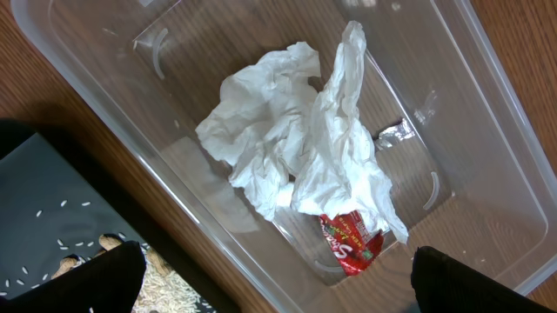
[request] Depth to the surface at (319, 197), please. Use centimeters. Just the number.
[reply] 19.4
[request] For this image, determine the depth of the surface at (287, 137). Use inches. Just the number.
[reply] 7.9
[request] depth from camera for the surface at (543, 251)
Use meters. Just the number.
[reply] 0.196
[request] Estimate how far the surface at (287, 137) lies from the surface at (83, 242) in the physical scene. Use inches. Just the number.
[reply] 7.9
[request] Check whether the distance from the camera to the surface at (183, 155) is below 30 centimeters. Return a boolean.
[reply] true
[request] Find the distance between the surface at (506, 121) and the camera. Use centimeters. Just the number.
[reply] 18.3
